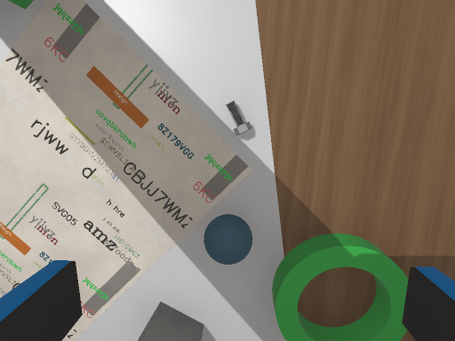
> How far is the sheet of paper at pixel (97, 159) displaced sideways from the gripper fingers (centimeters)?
Left 12.3 cm
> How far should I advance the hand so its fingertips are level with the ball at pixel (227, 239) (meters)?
About 0.106 m
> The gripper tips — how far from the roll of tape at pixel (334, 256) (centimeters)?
About 15.2 cm
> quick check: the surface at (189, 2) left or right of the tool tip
Left
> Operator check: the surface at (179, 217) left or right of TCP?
Left
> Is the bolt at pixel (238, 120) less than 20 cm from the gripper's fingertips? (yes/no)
Yes
